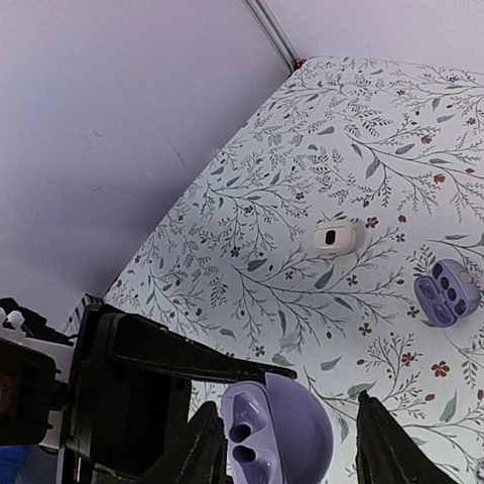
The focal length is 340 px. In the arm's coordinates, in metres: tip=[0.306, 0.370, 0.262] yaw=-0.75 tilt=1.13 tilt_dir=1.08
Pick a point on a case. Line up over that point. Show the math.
Case: pixel (275, 433)
Spot straight below the gripper: (317, 420)
Error right in the picture ≈ -0.013 m
Error up in the picture ≈ -0.004 m
Picture right, in the arm's axes = (cos(yaw), sin(yaw)) = (cos(-0.75), sin(-0.75)) = (0.732, -0.682)
Picture up, in the arm's axes = (-sin(yaw), cos(yaw)) = (0.682, 0.732)
Move = error right × picture right + error up × picture up = -0.013 × (0.732, -0.682) + (-0.004) × (0.682, 0.732) = (-0.012, 0.006) m
New position = tip + move = (0.306, 0.370) + (-0.012, 0.006) = (0.294, 0.376) m
Distance to move = √((-0.012)² + 0.006²) = 0.013 m
Already lined up (within 0.02 m)? 0.013 < 0.02, so yes
